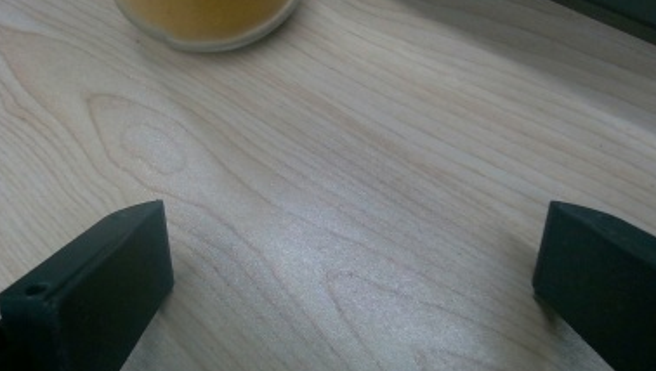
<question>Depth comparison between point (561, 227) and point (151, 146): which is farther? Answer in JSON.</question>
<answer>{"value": "point (151, 146)"}</answer>
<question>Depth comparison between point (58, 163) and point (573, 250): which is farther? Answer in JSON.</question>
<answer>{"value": "point (58, 163)"}</answer>
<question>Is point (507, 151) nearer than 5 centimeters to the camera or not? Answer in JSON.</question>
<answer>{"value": false}</answer>
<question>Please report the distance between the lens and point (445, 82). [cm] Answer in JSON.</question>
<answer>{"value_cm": 12.2}</answer>
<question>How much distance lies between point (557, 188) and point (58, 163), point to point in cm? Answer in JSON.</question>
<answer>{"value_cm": 14.2}</answer>
